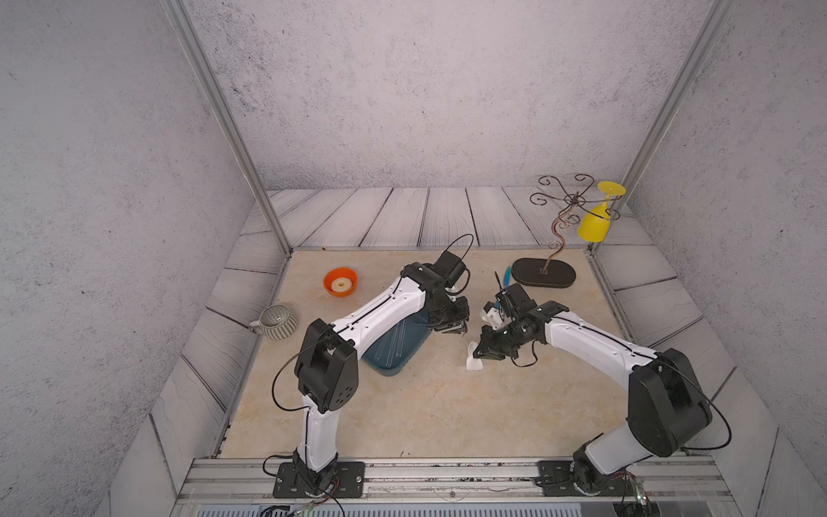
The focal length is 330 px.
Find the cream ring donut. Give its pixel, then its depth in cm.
(339, 284), 107.7 cm
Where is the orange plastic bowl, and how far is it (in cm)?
(340, 281), 108.6 cm
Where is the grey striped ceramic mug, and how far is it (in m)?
(270, 323), 1.008 m
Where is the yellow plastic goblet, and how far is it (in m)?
(594, 226), 0.988 m
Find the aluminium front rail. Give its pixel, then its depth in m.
(452, 481), 0.756 m
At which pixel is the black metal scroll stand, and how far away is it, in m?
(551, 273), 1.129 m
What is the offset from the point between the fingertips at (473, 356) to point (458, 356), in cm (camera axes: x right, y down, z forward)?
-2.9, 3.0, 10.5
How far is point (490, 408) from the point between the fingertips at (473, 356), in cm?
14.8
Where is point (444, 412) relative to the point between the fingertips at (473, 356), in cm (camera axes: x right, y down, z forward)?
-7.6, 15.0, 0.5
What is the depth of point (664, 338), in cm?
92.7
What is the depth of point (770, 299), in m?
0.637
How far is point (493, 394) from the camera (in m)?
0.880
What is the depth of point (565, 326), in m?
0.588
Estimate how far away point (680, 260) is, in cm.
86.2
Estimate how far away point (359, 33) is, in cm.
76.2
